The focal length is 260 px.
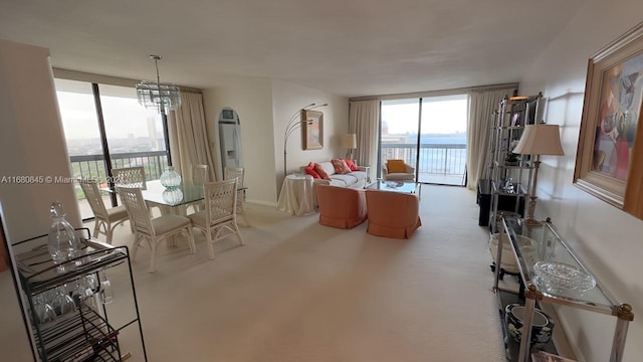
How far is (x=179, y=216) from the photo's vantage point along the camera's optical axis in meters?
3.09

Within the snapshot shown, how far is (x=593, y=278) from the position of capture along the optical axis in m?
1.27

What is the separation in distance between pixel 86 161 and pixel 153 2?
12.8 ft

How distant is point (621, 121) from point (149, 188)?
474 cm

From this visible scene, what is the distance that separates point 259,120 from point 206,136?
1.62m

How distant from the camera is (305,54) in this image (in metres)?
3.21

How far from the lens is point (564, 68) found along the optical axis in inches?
96.0

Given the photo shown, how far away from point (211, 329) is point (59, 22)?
2846 mm

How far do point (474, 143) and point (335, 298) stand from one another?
5.46 meters

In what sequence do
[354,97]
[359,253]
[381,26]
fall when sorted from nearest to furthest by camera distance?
[381,26] < [359,253] < [354,97]

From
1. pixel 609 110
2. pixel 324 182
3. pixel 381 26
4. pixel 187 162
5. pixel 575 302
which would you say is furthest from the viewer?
pixel 187 162

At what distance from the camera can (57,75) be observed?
3748mm

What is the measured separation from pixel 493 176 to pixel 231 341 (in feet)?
13.6

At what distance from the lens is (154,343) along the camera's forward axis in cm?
179

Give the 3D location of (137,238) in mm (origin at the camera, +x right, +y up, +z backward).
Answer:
(-2073, -650, -2891)

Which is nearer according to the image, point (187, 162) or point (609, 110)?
point (609, 110)

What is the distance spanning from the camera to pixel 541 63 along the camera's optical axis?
340cm

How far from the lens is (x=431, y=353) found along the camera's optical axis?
1676mm

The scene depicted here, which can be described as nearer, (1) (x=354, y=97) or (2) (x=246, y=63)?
(2) (x=246, y=63)

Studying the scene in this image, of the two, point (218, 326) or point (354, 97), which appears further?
point (354, 97)

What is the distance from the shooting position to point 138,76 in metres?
4.45

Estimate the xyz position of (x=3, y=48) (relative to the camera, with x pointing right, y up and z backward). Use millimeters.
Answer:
(-1479, 614, -1195)

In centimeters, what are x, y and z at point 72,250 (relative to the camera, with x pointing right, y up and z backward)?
(-124, -35, -128)
